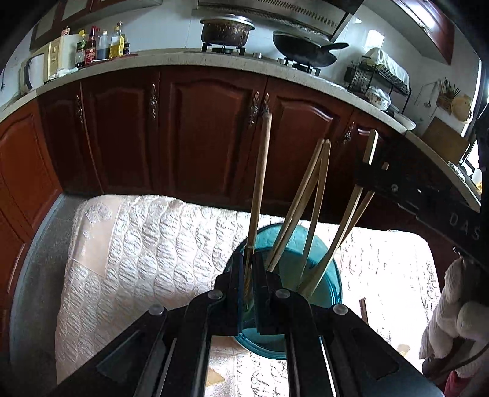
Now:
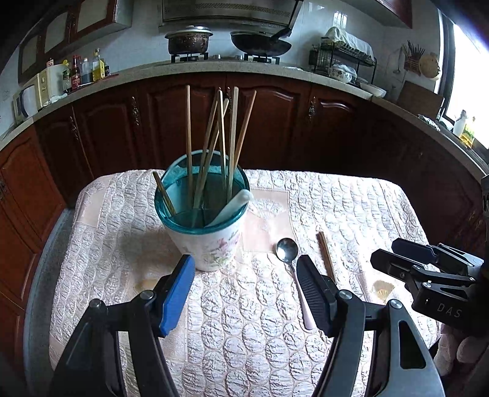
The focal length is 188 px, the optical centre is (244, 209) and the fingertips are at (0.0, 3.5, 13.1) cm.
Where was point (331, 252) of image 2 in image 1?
[369, 319]
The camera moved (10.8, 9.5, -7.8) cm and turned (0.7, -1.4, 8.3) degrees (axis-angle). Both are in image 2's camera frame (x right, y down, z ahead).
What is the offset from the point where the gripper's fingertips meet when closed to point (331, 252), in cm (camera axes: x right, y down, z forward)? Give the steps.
Same point in image 1: (369, 319)
Lens distortion: too large to triangulate
Depth by eye ~ 31.7 cm
Right of the camera ~ 16.2 cm
Down from the camera ~ 7.8 cm
From the fingertips = (right, down, depth) - fingertips = (16.2, 7.8, 31.7) - (0.0, 3.5, 13.1) = (16.2, 4.3, 18.6) cm
Between the fingers? no
